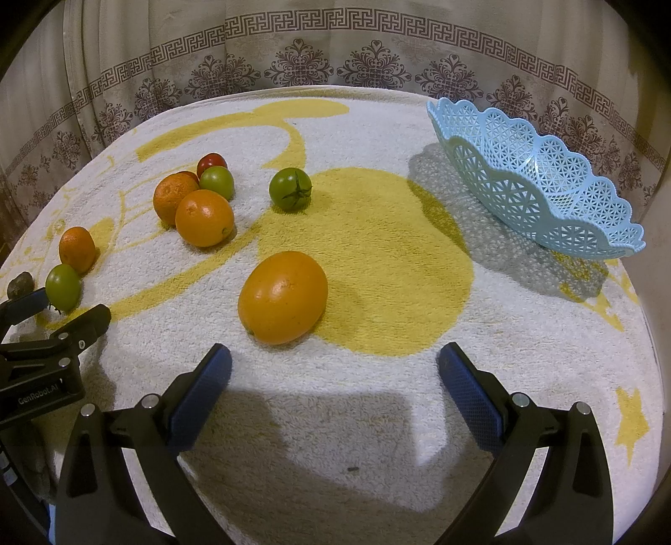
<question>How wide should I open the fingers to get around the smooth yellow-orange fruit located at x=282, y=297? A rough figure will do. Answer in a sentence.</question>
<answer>To fit around the smooth yellow-orange fruit located at x=282, y=297, the fingers should spread 35 millimetres.</answer>
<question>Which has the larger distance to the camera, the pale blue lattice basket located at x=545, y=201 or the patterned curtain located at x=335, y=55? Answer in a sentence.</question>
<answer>In this photo, of the pale blue lattice basket located at x=545, y=201 and the patterned curtain located at x=335, y=55, the more distant one is the patterned curtain.</answer>
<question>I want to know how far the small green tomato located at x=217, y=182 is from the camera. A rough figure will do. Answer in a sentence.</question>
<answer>Measured from the camera, the small green tomato located at x=217, y=182 is 171 millimetres away.</answer>
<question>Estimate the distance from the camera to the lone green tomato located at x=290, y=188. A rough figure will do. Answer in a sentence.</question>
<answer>The scene depth at the lone green tomato located at x=290, y=188 is 159 millimetres.</answer>
